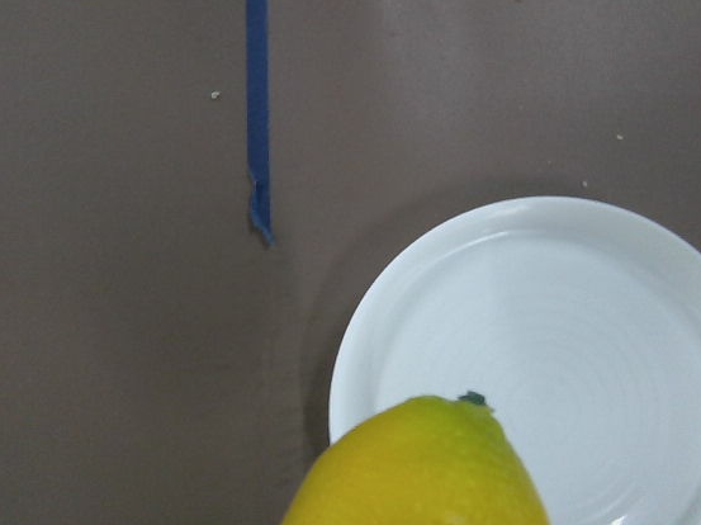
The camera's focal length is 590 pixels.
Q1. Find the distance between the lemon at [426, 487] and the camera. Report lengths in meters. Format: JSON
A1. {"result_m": 0.149}

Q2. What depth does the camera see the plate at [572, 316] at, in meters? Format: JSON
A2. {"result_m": 0.261}

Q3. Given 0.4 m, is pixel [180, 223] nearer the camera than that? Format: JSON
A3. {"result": true}

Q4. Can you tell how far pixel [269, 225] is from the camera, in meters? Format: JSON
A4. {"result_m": 0.263}

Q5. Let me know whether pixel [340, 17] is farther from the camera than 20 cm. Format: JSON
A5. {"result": true}

